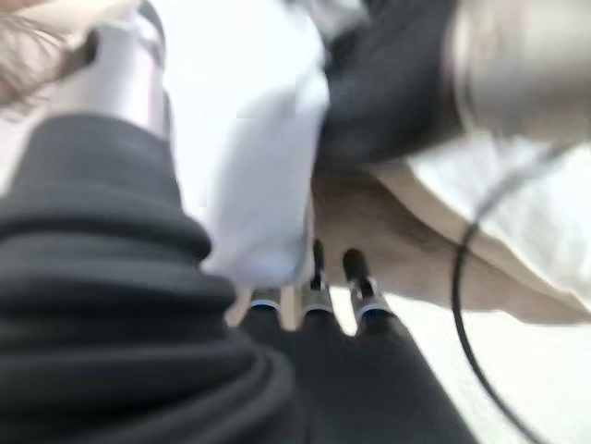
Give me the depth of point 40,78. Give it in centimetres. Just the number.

85.1

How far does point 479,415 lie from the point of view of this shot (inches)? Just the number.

10.2

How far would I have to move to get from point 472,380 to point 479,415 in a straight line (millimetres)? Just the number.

27

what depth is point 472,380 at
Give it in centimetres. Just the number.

26.6

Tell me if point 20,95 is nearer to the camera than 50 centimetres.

no

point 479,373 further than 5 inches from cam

yes

